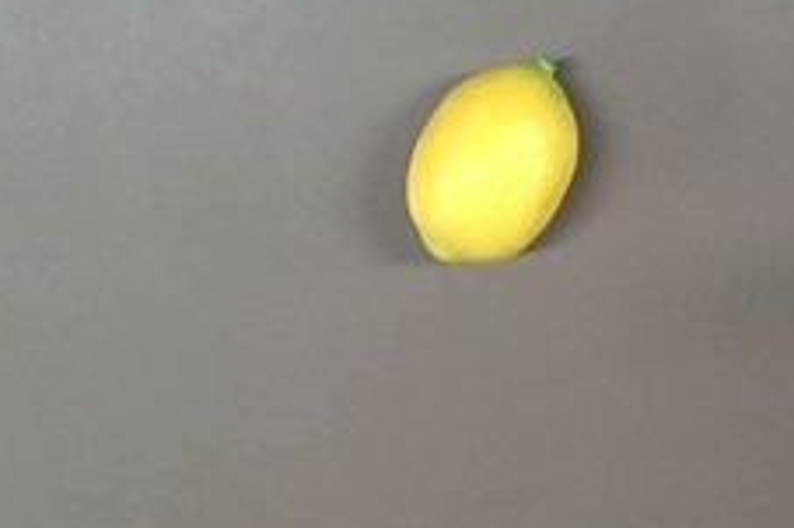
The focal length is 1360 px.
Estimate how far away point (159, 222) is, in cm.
59.7
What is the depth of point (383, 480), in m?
0.604
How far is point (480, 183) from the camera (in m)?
0.544
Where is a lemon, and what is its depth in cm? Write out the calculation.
Location: (491, 166)
Endpoints: (494, 68), (494, 260)
Apparent size = 260 − 68 = 192 px
Real size ≈ 7.9 cm
Depth = focal length × real size / apparent size = 1360 × 7.9 / 192 = 56.0 cm
